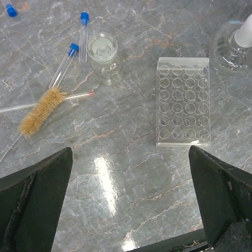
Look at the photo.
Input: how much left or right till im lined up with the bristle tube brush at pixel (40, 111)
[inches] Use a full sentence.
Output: To be in line with the bristle tube brush at pixel (40, 111), the fingertips should slide 5.4 in left.
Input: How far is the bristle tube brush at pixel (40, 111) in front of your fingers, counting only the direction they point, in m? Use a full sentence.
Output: The bristle tube brush at pixel (40, 111) lies ahead of the gripper tips, along the gripper axis, by 0.137 m.
